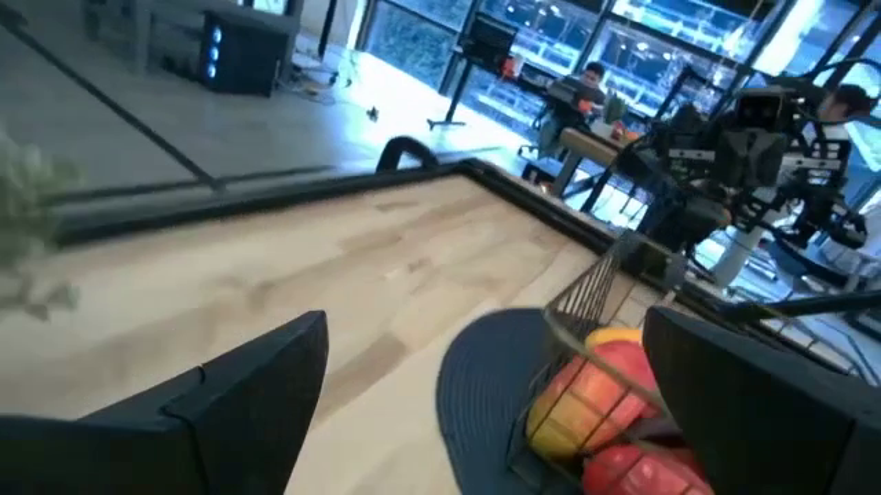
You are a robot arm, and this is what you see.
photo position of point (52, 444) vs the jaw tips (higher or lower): lower
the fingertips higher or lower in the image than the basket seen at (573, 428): higher
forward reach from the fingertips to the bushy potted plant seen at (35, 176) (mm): 82
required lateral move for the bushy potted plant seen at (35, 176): left
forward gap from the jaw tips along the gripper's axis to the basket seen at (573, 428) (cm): 15.6
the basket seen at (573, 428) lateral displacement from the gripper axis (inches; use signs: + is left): -3.1
